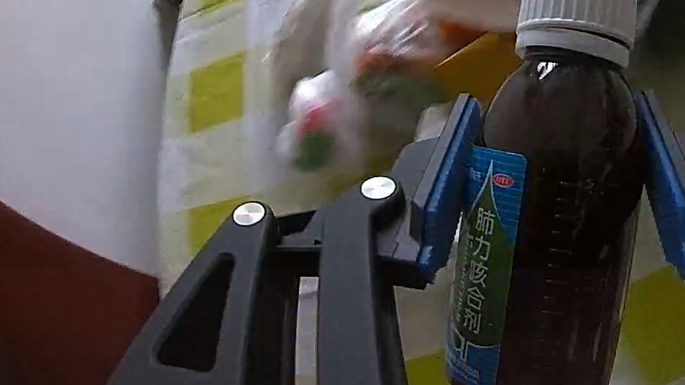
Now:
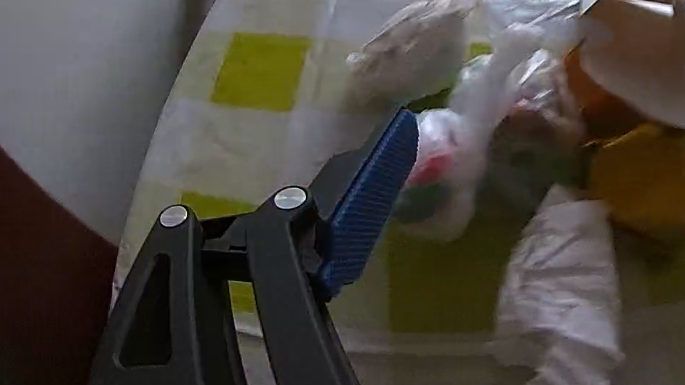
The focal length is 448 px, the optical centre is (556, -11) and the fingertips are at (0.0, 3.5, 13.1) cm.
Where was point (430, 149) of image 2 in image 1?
[303, 108]
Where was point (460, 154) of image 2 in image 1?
[330, 104]
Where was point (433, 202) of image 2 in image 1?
[322, 148]
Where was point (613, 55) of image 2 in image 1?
out of view
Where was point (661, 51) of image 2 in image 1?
out of view
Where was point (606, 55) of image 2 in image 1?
out of view
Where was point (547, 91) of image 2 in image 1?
[405, 30]
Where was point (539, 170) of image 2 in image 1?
[409, 99]
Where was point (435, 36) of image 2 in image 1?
[308, 16]
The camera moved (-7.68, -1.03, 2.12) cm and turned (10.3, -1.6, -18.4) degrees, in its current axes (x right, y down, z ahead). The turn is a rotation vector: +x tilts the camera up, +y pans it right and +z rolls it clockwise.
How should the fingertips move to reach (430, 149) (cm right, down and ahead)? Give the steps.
In image 1: (303, 108)
Lens distortion: too large to triangulate
Depth ≈ 14.7 cm
Right of the camera ≈ -4.5 cm
Down from the camera ≈ 5.7 cm
From the fingertips = (right, down, depth) − fingertips = (-4.5, 5.7, 14.7) − (0.0, 3.5, 13.1) = (-4.5, 2.2, 1.6) cm
Is that point where the fingertips would close? no
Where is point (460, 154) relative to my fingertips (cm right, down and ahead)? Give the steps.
In image 1: (330, 104)
Lens distortion: too large to triangulate
Depth ≈ 15.3 cm
Right of the camera ≈ -3.5 cm
Down from the camera ≈ 6.0 cm
From the fingertips = (right, down, depth) − fingertips = (-3.5, 6.0, 15.3) − (0.0, 3.5, 13.1) = (-3.5, 2.5, 2.2) cm
Is that point where the fingertips would close? no
